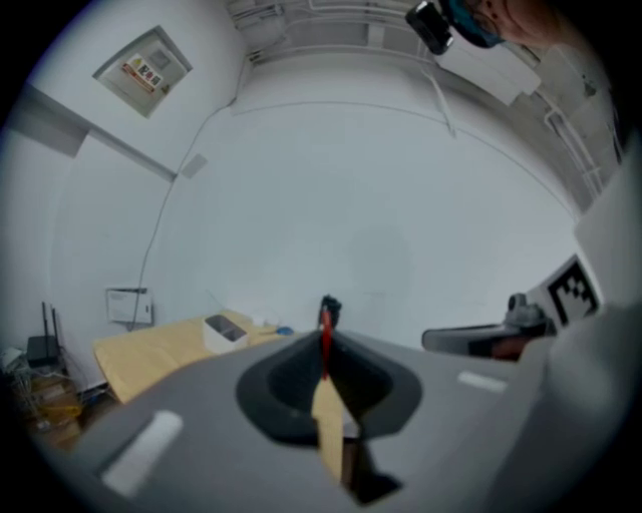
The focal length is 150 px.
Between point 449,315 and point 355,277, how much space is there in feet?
1.659

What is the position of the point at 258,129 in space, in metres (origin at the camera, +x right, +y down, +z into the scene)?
(-0.424, -0.850, 0.792)

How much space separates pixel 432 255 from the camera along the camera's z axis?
1.979ft

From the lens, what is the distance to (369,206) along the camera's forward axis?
0.657 meters

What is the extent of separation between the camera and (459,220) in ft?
1.971

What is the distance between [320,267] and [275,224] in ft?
0.975

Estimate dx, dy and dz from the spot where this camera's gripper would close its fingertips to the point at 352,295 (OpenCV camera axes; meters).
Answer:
(0.124, 0.113, 0.518)

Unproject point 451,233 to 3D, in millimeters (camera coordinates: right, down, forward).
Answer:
(634, -110, 601)

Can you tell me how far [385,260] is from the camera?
2.057 ft

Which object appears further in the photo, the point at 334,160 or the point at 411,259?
the point at 334,160

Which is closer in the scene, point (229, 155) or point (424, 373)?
point (424, 373)

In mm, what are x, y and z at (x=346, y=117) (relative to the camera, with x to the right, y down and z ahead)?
(152, -852, 728)

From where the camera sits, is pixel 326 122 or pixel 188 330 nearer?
pixel 188 330

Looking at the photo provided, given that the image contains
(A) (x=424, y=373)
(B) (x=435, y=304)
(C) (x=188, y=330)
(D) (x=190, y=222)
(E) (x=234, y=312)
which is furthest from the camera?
(D) (x=190, y=222)

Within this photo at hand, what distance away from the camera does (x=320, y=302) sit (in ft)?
2.100

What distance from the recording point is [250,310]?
2.215ft

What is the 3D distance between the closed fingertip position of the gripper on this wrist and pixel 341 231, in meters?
0.579

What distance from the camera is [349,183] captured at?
679 mm

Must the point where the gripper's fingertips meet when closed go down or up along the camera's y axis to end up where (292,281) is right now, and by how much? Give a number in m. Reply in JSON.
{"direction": "down", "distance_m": 0.058}

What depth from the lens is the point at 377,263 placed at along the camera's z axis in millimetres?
630

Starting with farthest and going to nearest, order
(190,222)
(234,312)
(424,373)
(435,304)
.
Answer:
(190,222) → (234,312) → (435,304) → (424,373)

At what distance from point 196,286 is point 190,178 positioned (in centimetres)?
78.1

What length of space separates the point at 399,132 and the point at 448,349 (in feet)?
3.450

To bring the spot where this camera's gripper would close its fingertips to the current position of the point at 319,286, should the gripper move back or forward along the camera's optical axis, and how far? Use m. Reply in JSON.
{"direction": "forward", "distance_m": 0.538}

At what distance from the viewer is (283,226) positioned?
69.4 centimetres

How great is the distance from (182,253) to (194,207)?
0.307 meters

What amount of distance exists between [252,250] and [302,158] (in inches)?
21.67
